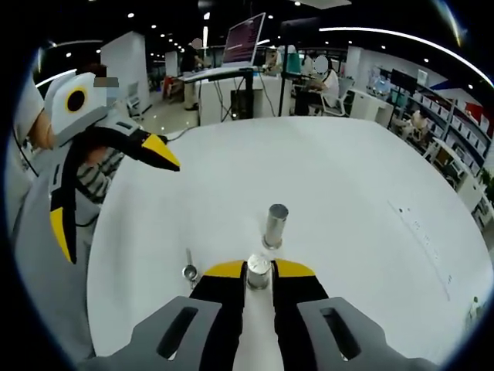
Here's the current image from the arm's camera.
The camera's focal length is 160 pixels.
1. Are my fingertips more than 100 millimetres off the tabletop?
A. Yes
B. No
B.
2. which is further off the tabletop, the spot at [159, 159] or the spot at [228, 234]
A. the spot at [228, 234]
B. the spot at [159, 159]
B.
